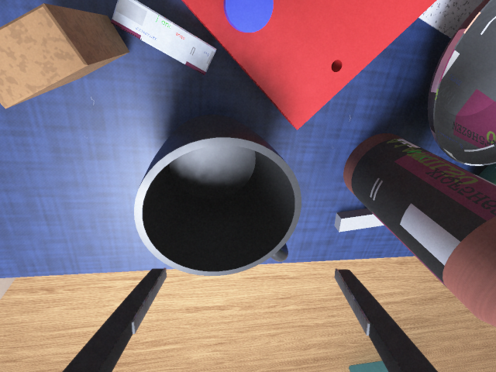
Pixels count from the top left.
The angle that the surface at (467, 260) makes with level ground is 90°.
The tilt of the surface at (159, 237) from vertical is 3°.
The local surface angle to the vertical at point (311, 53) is 90°.
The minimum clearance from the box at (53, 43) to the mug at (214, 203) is 4.8 centimetres.
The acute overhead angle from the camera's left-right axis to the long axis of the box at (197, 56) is 30°.
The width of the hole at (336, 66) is 0.8 centimetres.
